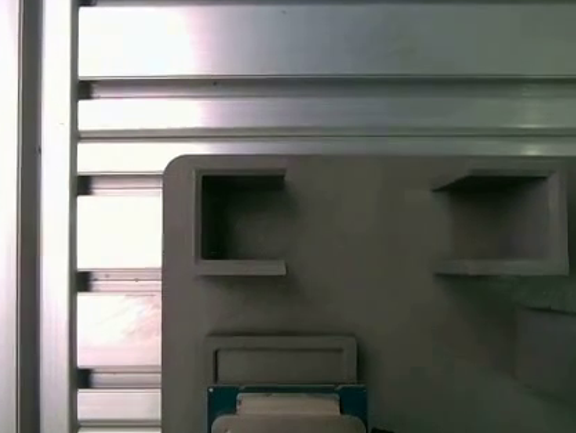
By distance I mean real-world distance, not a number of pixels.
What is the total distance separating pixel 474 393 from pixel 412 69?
0.440 ft

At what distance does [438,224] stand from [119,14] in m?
0.16

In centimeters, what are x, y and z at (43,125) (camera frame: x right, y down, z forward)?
(-10.2, -3.8, 22.4)

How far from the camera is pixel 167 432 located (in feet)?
0.69

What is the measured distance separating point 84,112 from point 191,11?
6.1 cm

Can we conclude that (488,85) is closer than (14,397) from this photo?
No

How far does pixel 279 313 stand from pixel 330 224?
0.04m

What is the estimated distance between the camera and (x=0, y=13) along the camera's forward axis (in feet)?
0.74

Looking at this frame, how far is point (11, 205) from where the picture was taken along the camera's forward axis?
0.22 meters

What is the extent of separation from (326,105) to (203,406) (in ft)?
0.43

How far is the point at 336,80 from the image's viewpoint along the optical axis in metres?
0.23

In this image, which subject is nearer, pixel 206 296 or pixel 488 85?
pixel 206 296

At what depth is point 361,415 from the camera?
0.512ft

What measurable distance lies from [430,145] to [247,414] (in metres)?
0.14

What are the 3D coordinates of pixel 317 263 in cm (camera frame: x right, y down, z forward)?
(1.1, 1.9, 22.0)

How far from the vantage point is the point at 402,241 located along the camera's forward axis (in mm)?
222

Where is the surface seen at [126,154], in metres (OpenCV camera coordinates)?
(-0.067, -0.026, 0.226)

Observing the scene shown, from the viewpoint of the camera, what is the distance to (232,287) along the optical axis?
0.713 feet

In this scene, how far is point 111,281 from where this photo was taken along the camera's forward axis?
22.3cm

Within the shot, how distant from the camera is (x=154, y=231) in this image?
0.22 m
